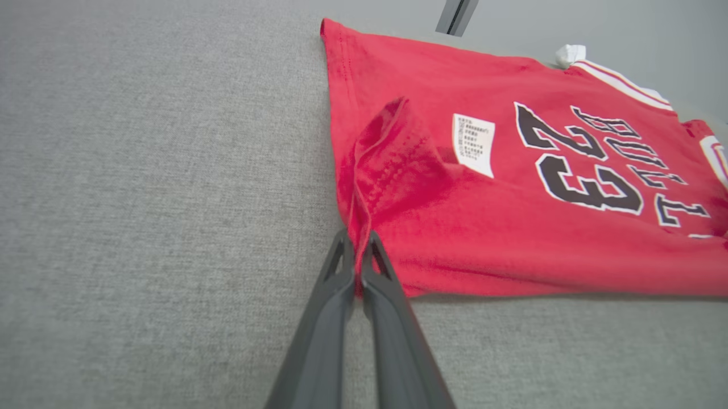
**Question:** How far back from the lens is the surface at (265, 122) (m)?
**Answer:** 0.160

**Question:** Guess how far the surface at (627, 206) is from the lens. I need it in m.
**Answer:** 0.182

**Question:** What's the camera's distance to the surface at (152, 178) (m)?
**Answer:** 0.127

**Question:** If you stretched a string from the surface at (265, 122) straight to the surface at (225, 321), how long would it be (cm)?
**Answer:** 11.1

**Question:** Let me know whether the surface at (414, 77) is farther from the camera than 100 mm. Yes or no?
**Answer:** Yes.

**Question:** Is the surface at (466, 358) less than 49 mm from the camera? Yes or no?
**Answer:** No.

